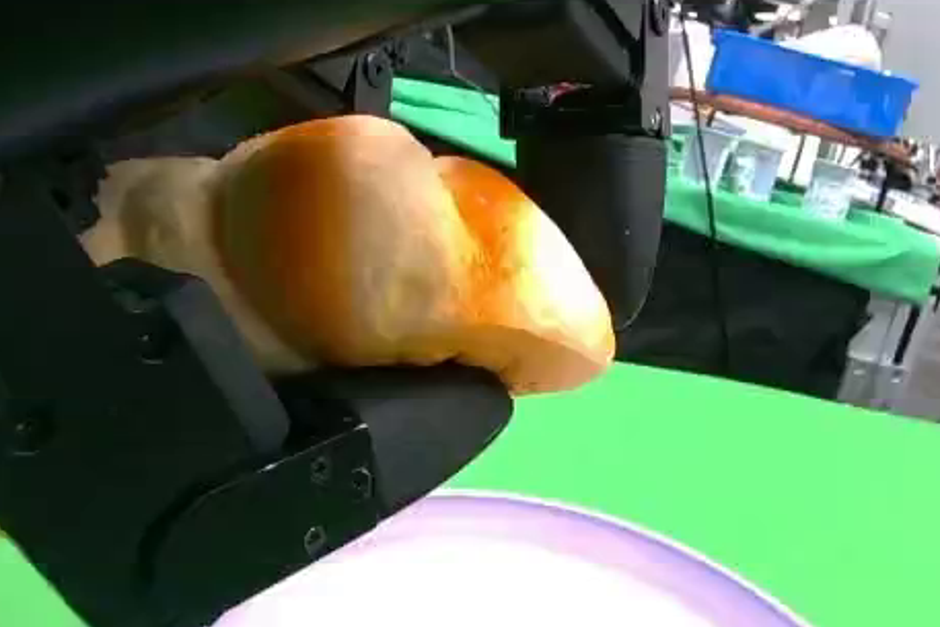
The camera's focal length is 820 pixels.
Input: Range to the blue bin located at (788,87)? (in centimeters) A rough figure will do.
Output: 94 cm.
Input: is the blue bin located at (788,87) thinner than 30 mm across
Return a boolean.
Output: False
